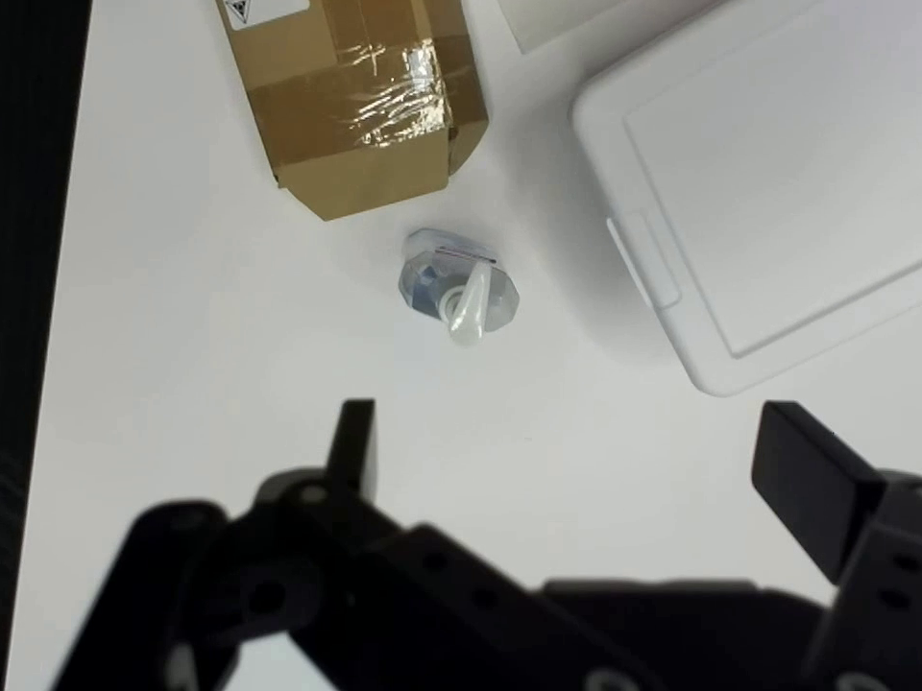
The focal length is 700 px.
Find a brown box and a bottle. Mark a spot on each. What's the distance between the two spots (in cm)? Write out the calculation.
Brown box: pixel (358, 65), depth ≈ 42.3 cm
Bottle: pixel (456, 286), depth ≈ 40.4 cm
Difference across the image ≈ 14.6 cm
Depth difference = 42.3 − 40.4 = 1.9 cm
Straight-line distance = √(difference across the image² + depth difference²) = √(14.6² + 1.9²) = 14.7 cm
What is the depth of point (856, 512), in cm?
12.4
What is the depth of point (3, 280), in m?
1.289
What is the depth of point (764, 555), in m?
0.605
